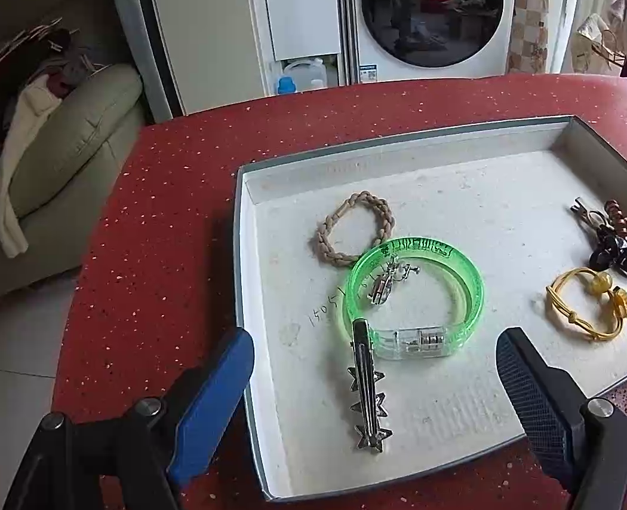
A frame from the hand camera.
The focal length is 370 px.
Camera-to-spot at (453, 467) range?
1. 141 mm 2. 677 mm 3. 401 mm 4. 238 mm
1
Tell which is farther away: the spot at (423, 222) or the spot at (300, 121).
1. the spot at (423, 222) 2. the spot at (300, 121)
2
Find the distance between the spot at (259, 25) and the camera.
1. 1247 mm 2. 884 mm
2
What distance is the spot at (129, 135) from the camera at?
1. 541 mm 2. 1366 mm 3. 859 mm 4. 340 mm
3
